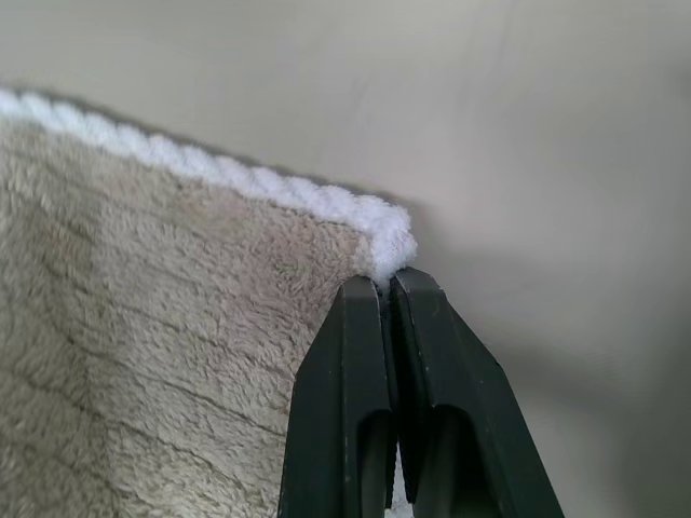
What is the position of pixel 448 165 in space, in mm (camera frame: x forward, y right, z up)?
(100, 25, 22)

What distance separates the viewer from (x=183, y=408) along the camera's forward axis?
94mm

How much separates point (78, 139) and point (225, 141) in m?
0.038

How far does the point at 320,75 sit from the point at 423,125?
0.029 m

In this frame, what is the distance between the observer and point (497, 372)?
66mm

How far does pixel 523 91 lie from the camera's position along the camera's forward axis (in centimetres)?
9.9

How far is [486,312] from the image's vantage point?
0.311ft

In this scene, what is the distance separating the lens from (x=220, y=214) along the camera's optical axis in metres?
0.101

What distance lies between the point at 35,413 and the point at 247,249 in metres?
0.062

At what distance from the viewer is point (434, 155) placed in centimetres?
10.0

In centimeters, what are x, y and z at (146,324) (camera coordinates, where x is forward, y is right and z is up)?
(9.8, -4.5, -1.5)

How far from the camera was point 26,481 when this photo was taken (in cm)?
9.4

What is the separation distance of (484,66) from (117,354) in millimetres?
110

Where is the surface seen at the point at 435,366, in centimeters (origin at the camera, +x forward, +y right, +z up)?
(6.4, 1.4, -1.6)

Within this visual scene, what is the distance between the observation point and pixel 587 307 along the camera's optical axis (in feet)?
0.306

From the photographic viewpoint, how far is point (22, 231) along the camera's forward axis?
4.09 inches

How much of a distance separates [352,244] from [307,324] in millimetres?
21

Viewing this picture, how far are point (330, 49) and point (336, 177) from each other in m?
0.035
